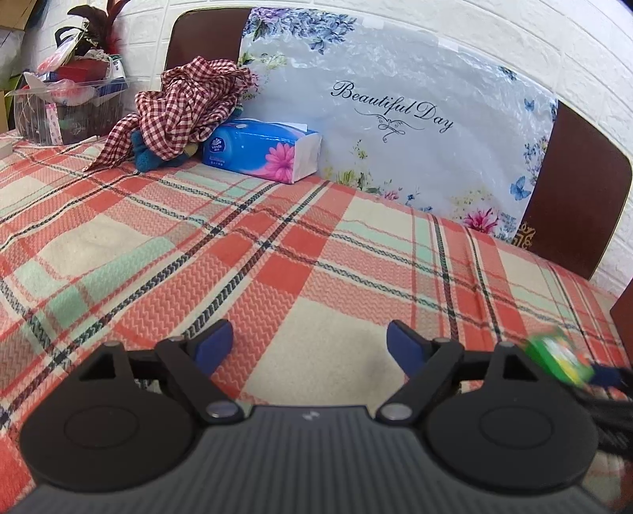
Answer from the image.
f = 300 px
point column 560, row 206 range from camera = 13.0 inches.
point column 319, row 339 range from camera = 6.4 inches.
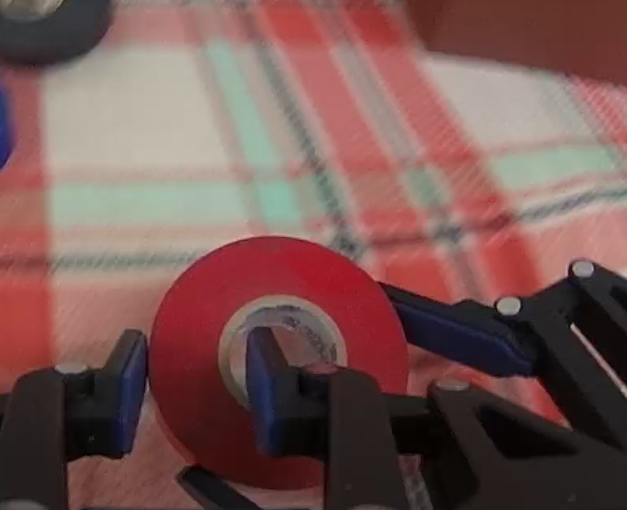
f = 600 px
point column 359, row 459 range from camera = 3.0 inches.
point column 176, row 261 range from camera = 8.6 inches.
